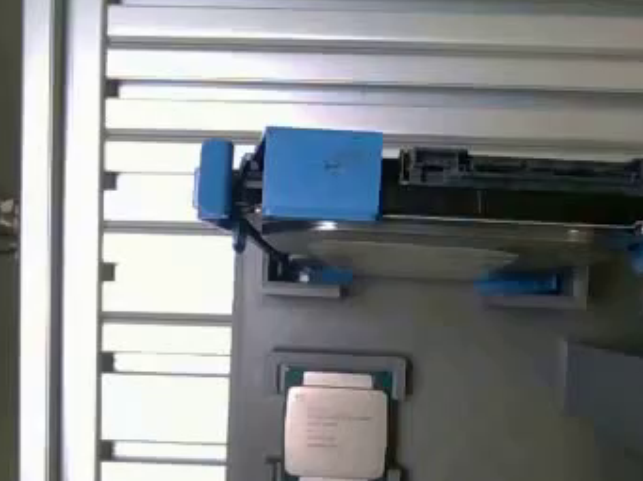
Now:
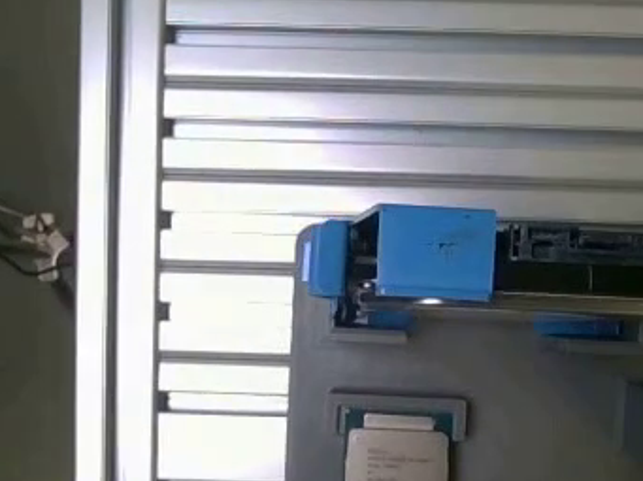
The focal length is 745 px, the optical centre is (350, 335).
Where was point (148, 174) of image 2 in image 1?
[91, 134]
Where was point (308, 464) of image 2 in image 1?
[249, 424]
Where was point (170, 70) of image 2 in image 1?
[113, 31]
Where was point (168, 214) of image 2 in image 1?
[113, 174]
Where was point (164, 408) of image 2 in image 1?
[109, 369]
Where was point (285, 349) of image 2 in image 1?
[228, 310]
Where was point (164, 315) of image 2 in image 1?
[109, 276]
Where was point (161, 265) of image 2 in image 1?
[105, 225]
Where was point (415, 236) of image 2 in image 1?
[301, 158]
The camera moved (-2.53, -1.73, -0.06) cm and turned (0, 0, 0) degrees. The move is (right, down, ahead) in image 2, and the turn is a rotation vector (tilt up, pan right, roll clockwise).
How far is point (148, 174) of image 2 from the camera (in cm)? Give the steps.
In image 1: (91, 134)
Lens distortion: small
With the camera's turn undone = (91, 134) rotated by (0, 0, 0) degrees = (91, 134)
Shift in x = 91 - 148 = -57 px
Pixels from centre = 91 - 350 = -259 px
Depth = (focal length × move right - pixels from centre × move ahead) / shift = (745 × (-2.53) - (-259) × (-0.06)) / (-57) = (-1884.85 - 15.54) / (-57) = -1900.39 / (-57) = 33.3 cm
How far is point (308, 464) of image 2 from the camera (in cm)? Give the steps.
In image 1: (249, 424)
Lens distortion: small
With the camera's turn undone = (249, 424) rotated by (0, 0, 0) degrees = (249, 424)
Shift in x = 249 - 308 = -59 px
Pixels from centre = 249 - 350 = -101 px
Depth = (focal length × move right - pixels from centre × move ahead) / shift = (745 × (-2.53) - (-101) × (-0.06)) / (-59) = (-1884.85 - 6.06) / (-59) = -1890.91 / (-59) = 32.0 cm
